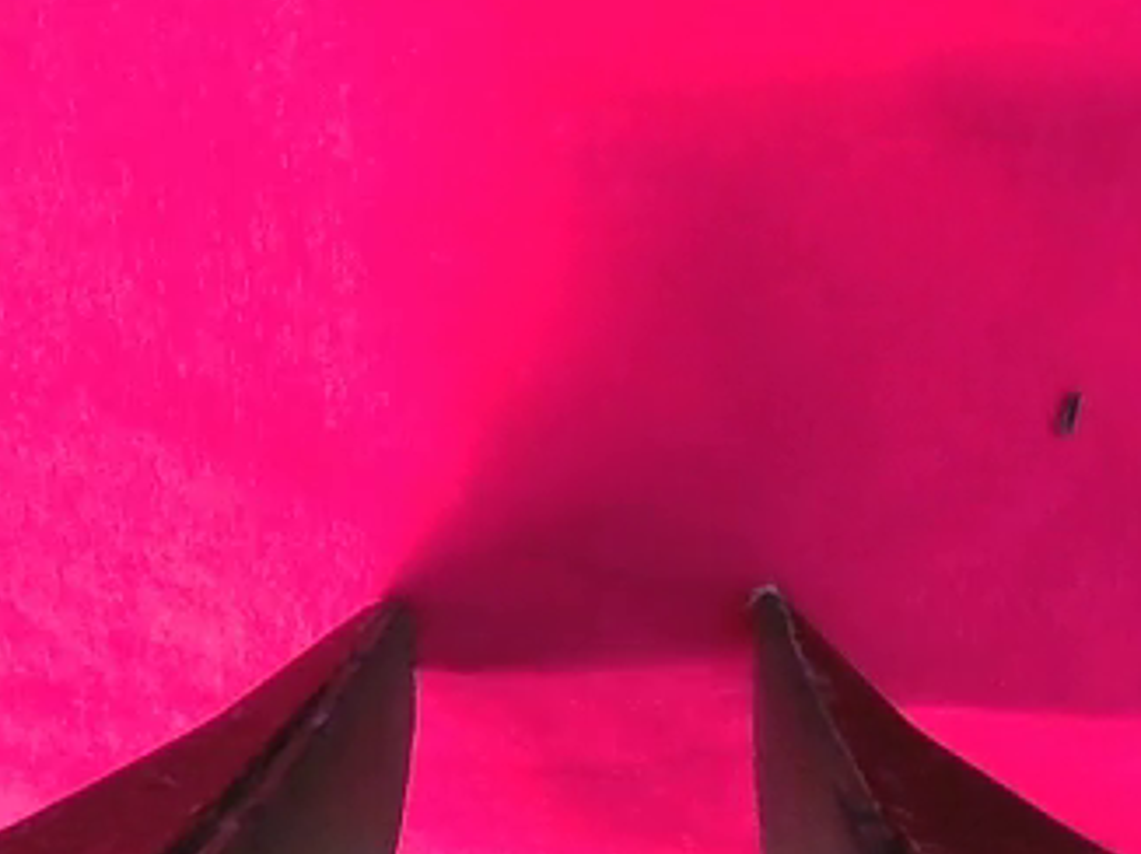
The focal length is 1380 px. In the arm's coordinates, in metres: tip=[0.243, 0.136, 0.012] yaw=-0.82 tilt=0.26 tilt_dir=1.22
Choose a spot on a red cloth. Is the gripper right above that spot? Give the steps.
Red cloth: pixel (159, 152)
Going straight down, the gripper lands at: (581, 626)
Offset right in the image: about -0.037 m
Offset up in the image: about 0.053 m
Image right, in the arm's axes = (cos(yaw), sin(yaw)) = (cos(-0.82), sin(-0.82)) = (0.682, -0.731)
Image up, in the arm's axes = (-sin(yaw), cos(yaw)) = (0.731, 0.682)
Move = offset right * image right + offset up * image up = -0.037 * (0.682, -0.731) + 0.053 * (0.731, 0.682) = (0.014, 0.063) m
Target = tip + move = (0.243, 0.136) + (0.014, 0.063) = (0.257, 0.199) m
Distance to move = sqrt(0.014^2 + 0.063^2) = 0.065 m
Lined up (within 0.02 m)? 0.065 >= 0.02, so no
